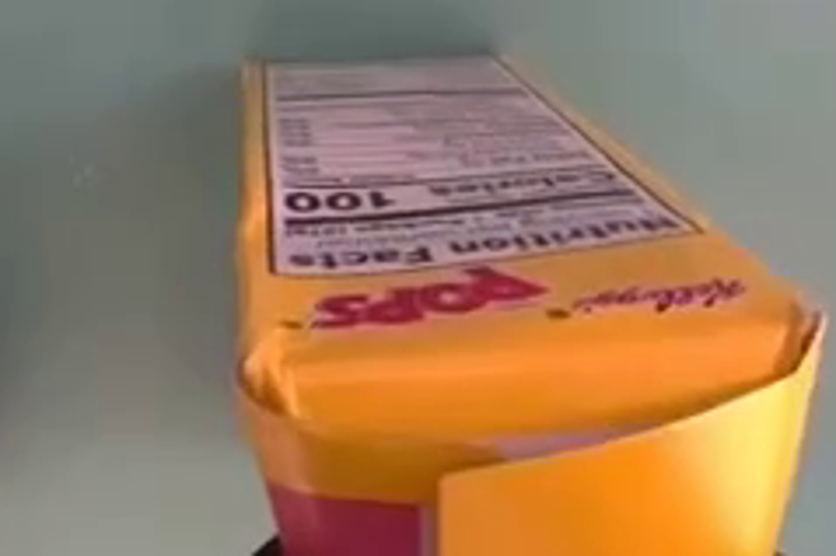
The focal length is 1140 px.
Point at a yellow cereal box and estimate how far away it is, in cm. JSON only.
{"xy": [529, 354], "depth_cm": 7.4}
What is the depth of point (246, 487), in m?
0.212
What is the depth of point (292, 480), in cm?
7.6
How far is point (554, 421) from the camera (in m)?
0.074
